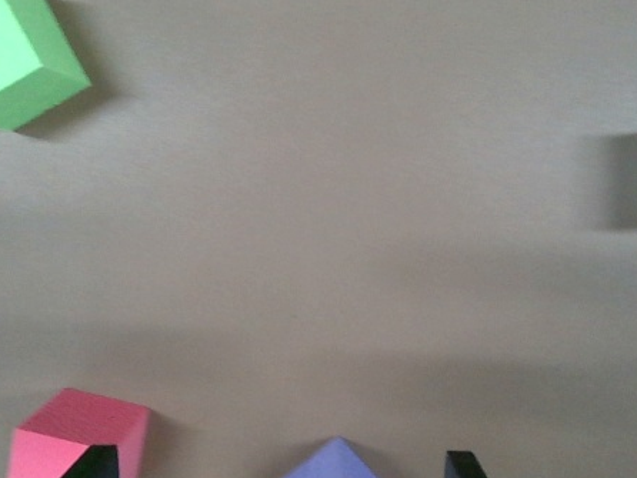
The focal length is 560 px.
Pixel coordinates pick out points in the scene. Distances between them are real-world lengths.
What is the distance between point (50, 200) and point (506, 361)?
12.37 inches

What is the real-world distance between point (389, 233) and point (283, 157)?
0.082 meters

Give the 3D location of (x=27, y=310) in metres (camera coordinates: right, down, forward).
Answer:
(-0.193, 0.048, 0.364)

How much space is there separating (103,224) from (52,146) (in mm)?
58

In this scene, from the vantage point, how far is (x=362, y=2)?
1.114 ft

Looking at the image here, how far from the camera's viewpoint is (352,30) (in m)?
0.341

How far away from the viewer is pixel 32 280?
361 millimetres

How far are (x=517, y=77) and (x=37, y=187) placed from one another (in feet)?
1.012

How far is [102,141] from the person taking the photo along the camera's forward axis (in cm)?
35.1

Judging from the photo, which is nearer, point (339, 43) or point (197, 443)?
point (339, 43)

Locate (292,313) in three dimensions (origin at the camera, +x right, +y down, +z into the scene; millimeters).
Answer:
(-17, 49, 360)

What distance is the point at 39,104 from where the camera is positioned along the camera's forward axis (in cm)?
33.4

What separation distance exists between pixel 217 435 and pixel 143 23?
27.0 centimetres

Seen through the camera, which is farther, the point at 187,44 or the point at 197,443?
the point at 197,443

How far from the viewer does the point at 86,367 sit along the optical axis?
36.7 cm

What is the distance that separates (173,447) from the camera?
14.65 inches

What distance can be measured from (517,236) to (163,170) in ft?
0.749

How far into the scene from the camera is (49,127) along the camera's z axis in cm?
35.1

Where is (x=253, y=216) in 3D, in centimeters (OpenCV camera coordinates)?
(-4.1, -1.4, 35.4)

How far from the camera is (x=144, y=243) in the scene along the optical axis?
35.7 centimetres
